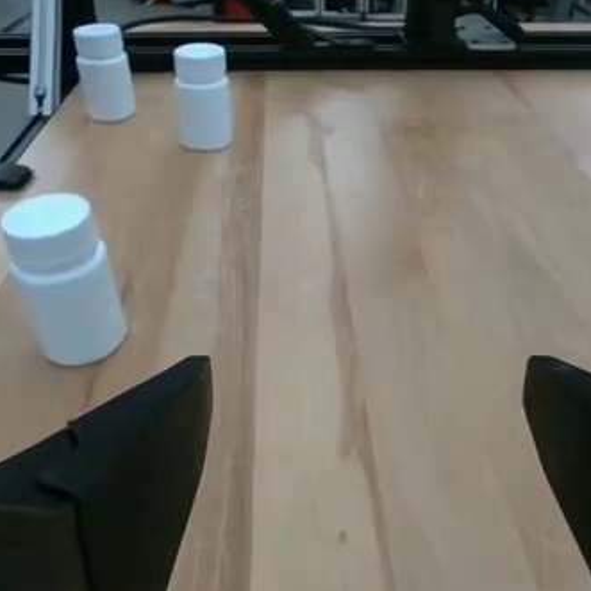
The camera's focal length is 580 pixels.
Which direction of camera yaw, right or left, would take the bottle at 54,247 farther from the middle of the image? Format: JSON
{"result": "right"}
For the longest reach from an image edge to the cap at 197,59, should the arm enter from the left or right edge? Format: JSON
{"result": "right"}
To shift a digital zoom from framing the bottle at 54,247 to framing the cap at 197,59, which horizontal direction must the view pan in the image, left or right? Format: JSON
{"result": "right"}
